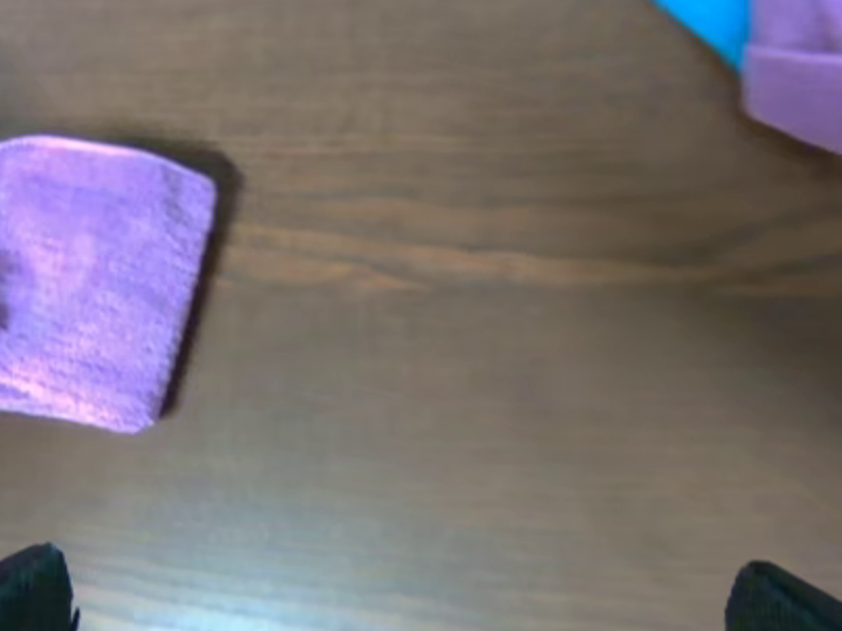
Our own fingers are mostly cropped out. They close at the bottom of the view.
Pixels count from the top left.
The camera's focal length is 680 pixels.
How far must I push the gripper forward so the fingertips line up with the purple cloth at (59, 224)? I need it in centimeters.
About 27.0 centimeters.
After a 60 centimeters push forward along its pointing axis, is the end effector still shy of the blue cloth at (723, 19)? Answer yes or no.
No.
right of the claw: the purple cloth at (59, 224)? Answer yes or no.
No.
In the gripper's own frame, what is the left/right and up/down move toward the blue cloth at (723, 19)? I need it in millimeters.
173 millimeters to the right / 88 millimeters up.
